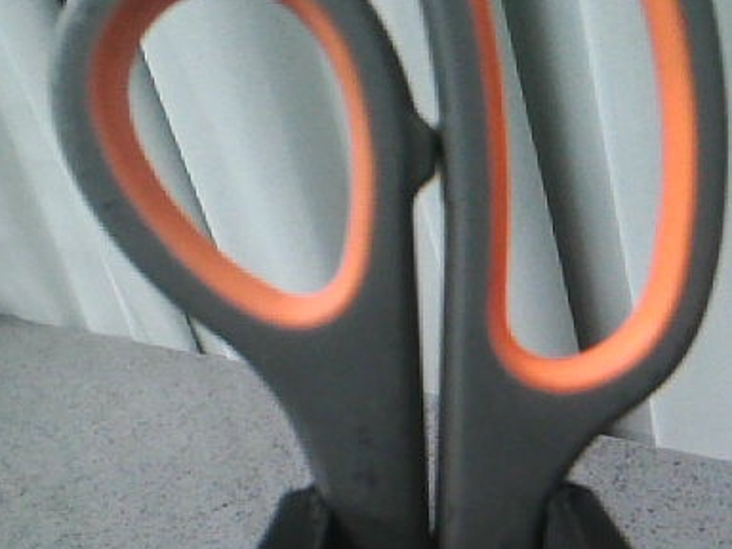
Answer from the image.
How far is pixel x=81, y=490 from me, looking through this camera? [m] 0.606 m
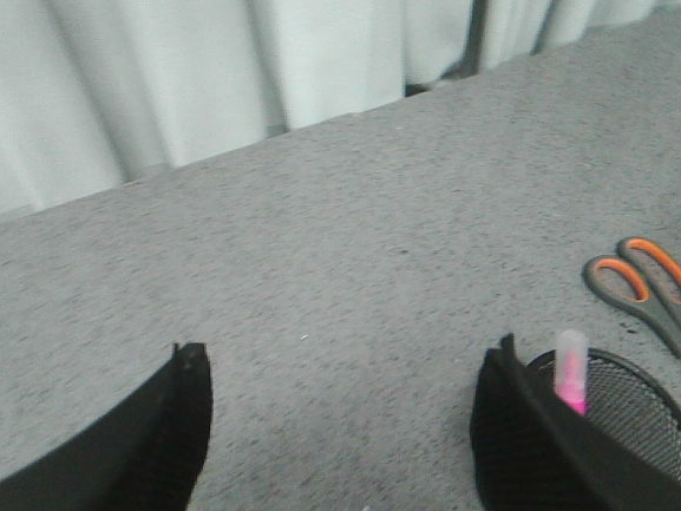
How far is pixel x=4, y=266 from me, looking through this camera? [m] 0.435 m
